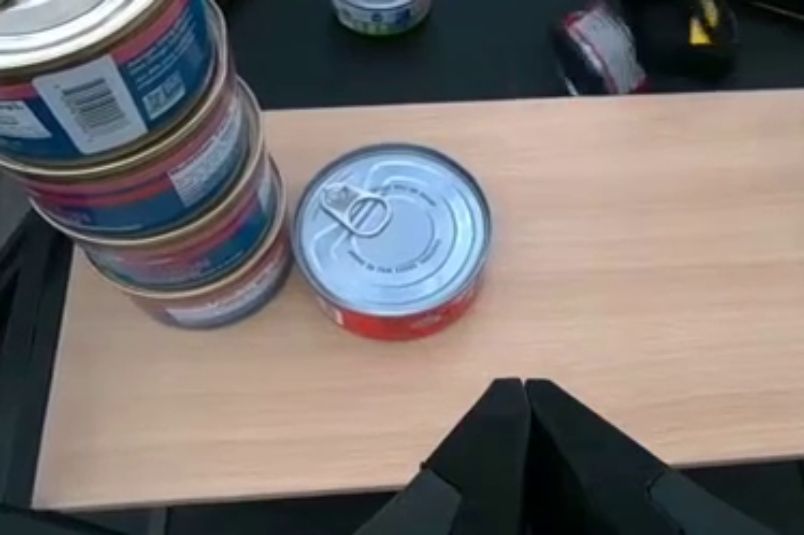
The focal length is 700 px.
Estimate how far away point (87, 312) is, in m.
0.310
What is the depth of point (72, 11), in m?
0.174
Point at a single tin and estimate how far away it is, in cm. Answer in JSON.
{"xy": [390, 239], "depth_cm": 27.5}
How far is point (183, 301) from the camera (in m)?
0.280
